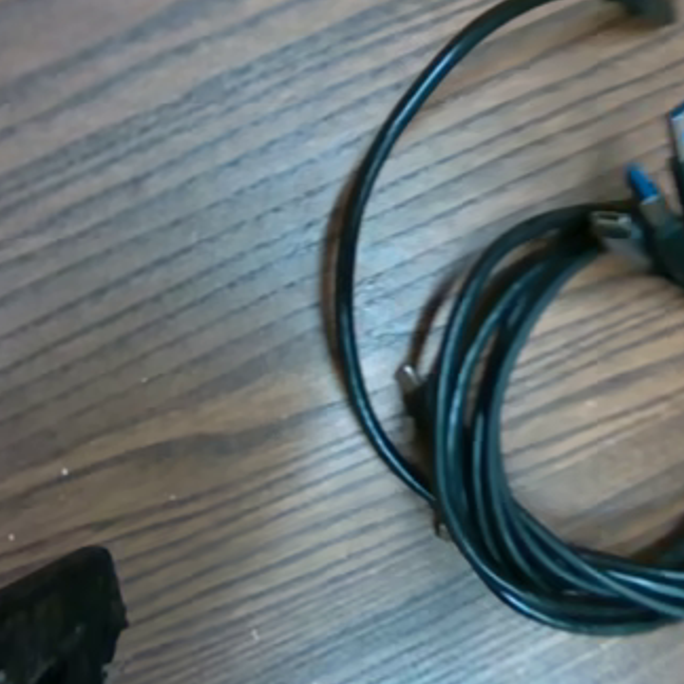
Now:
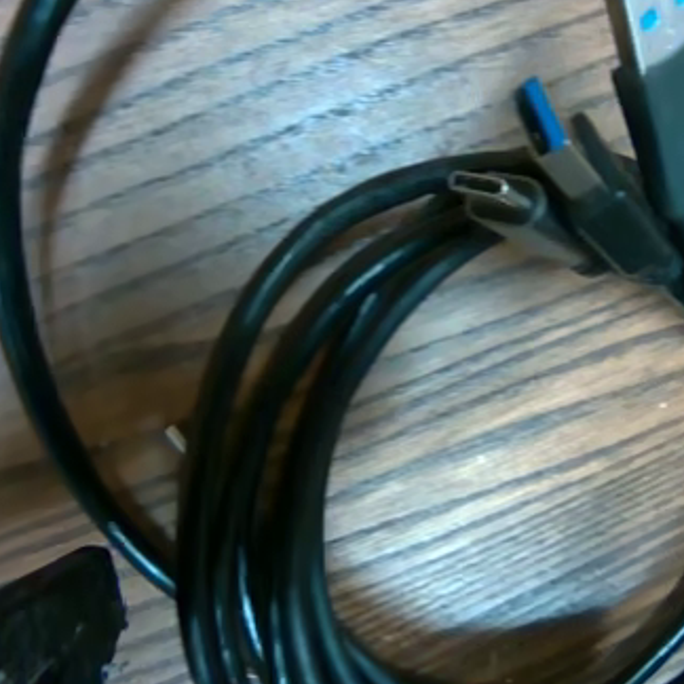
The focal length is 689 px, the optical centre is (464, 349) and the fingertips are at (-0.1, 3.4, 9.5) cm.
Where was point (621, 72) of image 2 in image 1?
[674, 160]
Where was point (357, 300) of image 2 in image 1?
[520, 301]
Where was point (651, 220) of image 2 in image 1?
out of view
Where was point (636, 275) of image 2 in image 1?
[682, 278]
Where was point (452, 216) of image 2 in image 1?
[573, 241]
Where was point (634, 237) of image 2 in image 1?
[682, 254]
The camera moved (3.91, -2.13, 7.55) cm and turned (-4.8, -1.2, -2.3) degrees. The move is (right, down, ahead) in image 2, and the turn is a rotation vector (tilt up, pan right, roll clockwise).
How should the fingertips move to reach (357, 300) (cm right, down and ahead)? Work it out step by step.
Same point in image 1: (520, 301)
Lens distortion: small
Corrected for the turn = (520, 301) rotated by (4.8, 1.2, 2.3) degrees = (538, 245)
Shift in x = 538 - 357 = 181 px
Pixels from centre = 538 - 464 = 74 px
Depth = (focal length * move right - pixels from centre * move ahead) / shift = (689 * 3.91 - 74 * 7.55) / 181 = (2693.99 - 558.7) / 181 = 2135.29 / 181 = 11.8 cm
Right of the camera = (x - centre x) * depth / focal length = (357 - 464) * 11.8 / 689 = -1.8 cm
Down from the camera = (y - centre y) * depth / focal length = (300 - 349) * 11.8 / 689 = -0.8 cm
Offset = (right, down, depth) - fingertips = (-1.8, -0.8, 11.8) - (-0.1, 3.4, 9.5) = (-1.7, -4.2, 2.3) cm
Between the fingers? no
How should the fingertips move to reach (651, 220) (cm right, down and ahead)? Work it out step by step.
Same point in image 1: out of view, so can't triangulate
Depth by eye: about 10.6 cm
Right of the camera = (x - centre x) * depth / focal length = (651 - 464) * 10.6 / 689 = 2.9 cm
Down from the camera = (y - centre y) * depth / focal length = (220 - 349) * 10.6 / 689 = -2.0 cm
Offset = (right, down, depth) - fingertips = (2.9, -2.0, 10.6) - (-0.1, 3.4, 9.5) = (3.0, -5.4, 1.1) cm
Between the fingers? no
